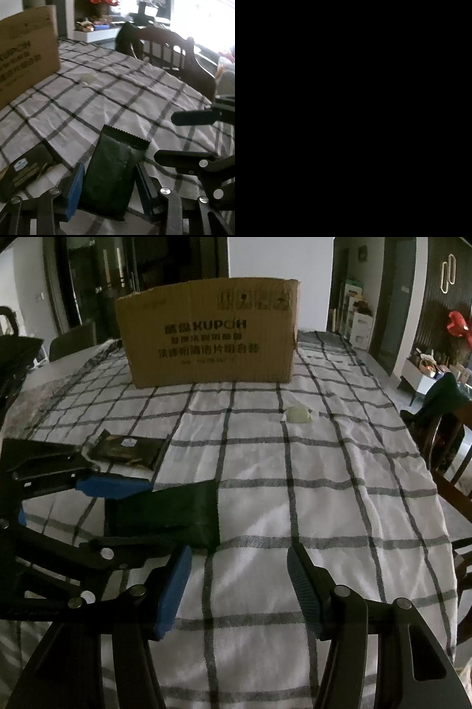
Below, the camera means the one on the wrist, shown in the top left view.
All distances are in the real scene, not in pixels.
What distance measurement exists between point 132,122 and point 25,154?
14.4 cm

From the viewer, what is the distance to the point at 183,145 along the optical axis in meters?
0.17

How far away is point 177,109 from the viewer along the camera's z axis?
0.699 ft

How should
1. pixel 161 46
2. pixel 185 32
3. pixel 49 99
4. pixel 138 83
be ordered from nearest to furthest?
pixel 49 99 < pixel 138 83 < pixel 161 46 < pixel 185 32

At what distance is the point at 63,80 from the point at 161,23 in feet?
13.44

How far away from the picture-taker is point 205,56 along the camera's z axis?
2880mm

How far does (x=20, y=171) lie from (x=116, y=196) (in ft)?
0.35

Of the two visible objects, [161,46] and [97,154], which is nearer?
[97,154]

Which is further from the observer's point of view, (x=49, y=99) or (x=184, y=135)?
(x=49, y=99)

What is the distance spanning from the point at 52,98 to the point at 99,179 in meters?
0.16

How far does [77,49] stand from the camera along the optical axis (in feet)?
1.18

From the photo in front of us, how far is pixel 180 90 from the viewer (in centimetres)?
25.6

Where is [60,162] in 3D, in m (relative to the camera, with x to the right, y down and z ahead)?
(-0.064, 0.049, 0.135)

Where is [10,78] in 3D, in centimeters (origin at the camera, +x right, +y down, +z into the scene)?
(-17.9, -7.2, 17.0)

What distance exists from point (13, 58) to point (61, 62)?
0.478 feet

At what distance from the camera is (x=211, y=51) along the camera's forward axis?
2.72 meters

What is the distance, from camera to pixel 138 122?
187 mm

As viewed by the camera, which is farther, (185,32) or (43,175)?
(185,32)

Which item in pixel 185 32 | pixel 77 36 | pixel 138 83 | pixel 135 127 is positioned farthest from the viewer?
pixel 185 32

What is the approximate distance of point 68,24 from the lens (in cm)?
202.4

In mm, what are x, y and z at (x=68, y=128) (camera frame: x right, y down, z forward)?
(-64, 14, 168)

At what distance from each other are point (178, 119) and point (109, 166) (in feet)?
0.32

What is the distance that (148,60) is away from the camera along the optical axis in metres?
0.56
